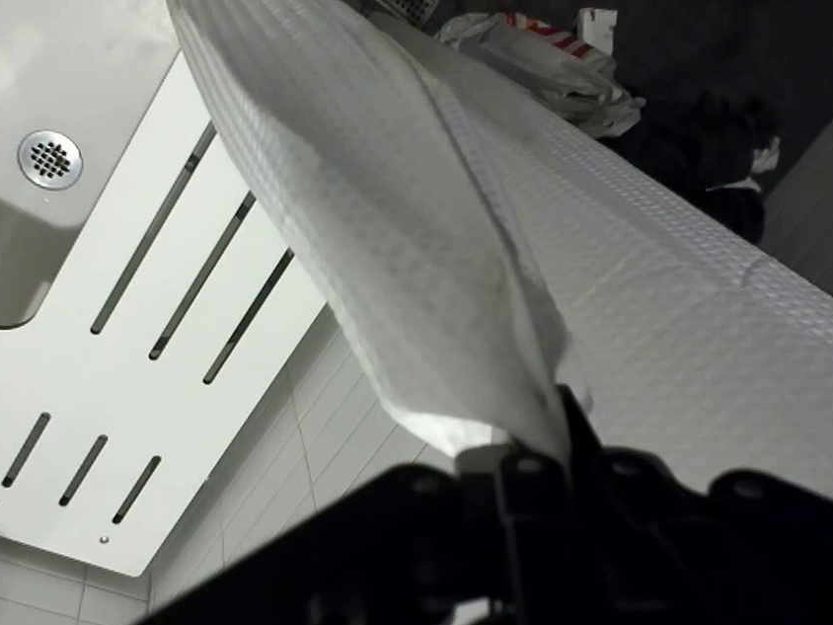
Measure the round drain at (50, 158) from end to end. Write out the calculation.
Physical size ≈ 10.9 cm
Endpoints: (50, 130), (50, 189)
Size in pixels = 189 - 130 = 59 px
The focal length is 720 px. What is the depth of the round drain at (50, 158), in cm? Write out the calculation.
Distance from the camera = focal length · physical size / size in pixels = 720 · 10.9 / 59 = 133.0 cm
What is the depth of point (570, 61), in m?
1.303
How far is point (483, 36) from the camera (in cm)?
137.2
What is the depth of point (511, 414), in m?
0.148
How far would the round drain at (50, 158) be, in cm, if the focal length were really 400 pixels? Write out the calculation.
Distance from the camera = focal length · physical size / size in pixels = 400 · 10.9 / 59 = 73.9 cm
